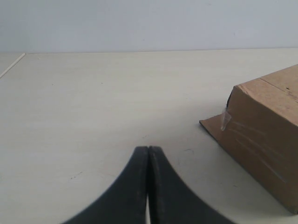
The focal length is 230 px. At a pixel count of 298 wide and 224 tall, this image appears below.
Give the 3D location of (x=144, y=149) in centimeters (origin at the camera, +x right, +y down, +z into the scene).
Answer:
(-0.2, 2.3, 11.1)

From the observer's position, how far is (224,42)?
66.9 centimetres

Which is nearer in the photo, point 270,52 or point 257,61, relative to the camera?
point 257,61

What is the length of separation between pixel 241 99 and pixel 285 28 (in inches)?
18.54

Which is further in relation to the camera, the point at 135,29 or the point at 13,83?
the point at 135,29

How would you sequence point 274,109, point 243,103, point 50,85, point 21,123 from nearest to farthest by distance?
point 274,109
point 243,103
point 21,123
point 50,85

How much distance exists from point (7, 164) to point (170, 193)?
0.357m

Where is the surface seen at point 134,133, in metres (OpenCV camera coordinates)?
(-0.023, 0.055, 0.394)

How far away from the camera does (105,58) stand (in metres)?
0.659

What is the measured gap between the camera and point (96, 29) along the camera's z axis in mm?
648

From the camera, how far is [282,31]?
644 millimetres

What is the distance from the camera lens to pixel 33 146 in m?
0.377

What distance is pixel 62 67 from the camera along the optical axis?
0.614 metres

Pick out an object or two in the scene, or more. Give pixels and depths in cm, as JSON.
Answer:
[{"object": "box", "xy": [265, 136], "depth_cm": 27.5}]

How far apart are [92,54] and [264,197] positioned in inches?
22.32

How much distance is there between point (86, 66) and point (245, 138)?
1.483 feet

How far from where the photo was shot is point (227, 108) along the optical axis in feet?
1.063

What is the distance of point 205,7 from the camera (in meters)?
0.607
